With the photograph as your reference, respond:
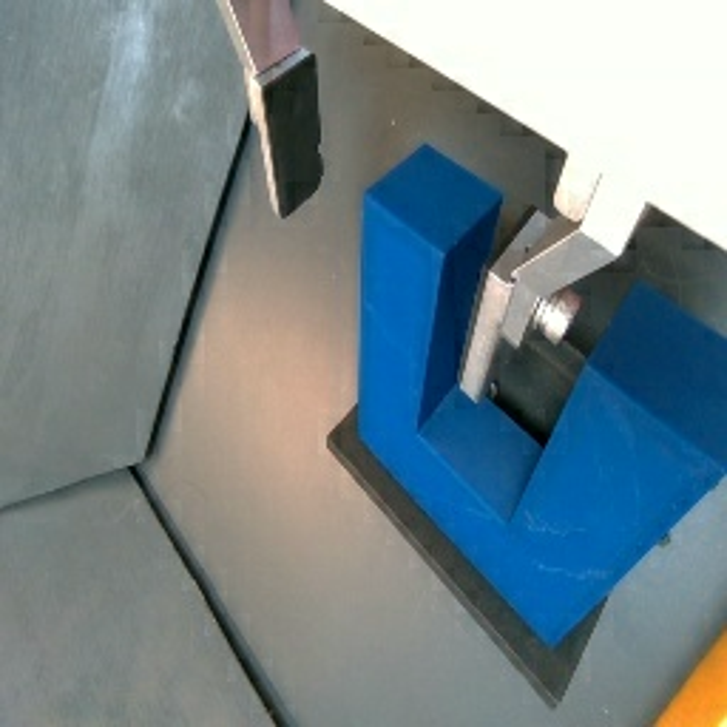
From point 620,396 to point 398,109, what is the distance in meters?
0.171

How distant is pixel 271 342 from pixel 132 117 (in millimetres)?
132

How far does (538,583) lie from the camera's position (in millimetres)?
149

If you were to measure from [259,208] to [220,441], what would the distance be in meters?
0.120

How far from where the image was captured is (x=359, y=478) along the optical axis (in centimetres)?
19.9

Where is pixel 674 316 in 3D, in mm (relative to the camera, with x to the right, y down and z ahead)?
(77, -8, 106)

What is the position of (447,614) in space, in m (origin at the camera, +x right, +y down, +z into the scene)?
(0.045, 0.093, 0.216)

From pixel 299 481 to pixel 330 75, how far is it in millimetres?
177

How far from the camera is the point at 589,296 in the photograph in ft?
0.597

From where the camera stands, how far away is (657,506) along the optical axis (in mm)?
101

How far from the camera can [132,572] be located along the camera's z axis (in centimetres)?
31.2

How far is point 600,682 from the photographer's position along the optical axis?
0.181 meters

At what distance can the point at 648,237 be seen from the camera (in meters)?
0.171

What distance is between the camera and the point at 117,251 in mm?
289

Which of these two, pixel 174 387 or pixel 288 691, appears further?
pixel 174 387

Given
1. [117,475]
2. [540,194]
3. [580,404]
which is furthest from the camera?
[117,475]

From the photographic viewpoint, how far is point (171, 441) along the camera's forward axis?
1.083 ft

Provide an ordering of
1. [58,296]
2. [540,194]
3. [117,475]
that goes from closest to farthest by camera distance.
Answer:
[540,194] < [58,296] < [117,475]

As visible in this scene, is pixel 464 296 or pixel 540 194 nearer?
pixel 464 296

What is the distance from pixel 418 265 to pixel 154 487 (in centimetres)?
29.2

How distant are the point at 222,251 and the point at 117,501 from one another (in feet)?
0.555

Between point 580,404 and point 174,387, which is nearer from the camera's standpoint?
point 580,404

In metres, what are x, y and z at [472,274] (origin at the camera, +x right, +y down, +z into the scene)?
(0.036, -0.020, 0.136)
